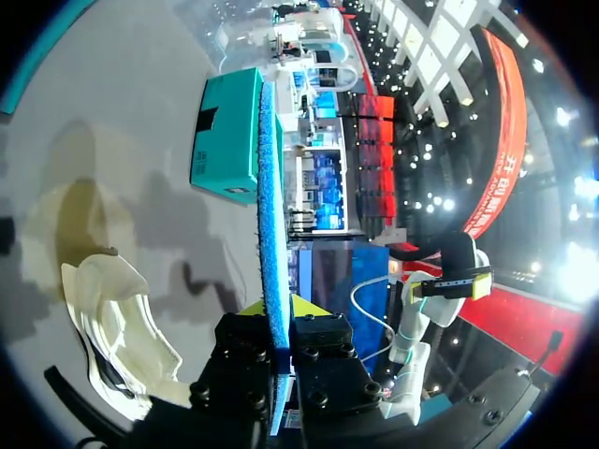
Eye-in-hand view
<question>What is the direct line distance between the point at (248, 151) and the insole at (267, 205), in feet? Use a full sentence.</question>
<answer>The distance of the point at (248, 151) from the insole at (267, 205) is about 1.1 feet.</answer>
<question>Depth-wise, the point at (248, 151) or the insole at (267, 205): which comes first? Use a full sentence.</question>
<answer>Depth-wise, of the point at (248, 151) and the insole at (267, 205), the nearer is the insole at (267, 205).</answer>
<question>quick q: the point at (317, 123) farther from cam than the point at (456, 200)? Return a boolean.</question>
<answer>True</answer>
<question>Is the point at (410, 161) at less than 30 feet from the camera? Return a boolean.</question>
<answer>True</answer>
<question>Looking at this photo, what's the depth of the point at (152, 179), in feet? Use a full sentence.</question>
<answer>The camera is separated from the point at (152, 179) by 0.9 feet.</answer>
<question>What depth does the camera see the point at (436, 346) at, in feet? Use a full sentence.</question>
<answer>In camera coordinates, the point at (436, 346) has a depth of 12.6 feet.</answer>
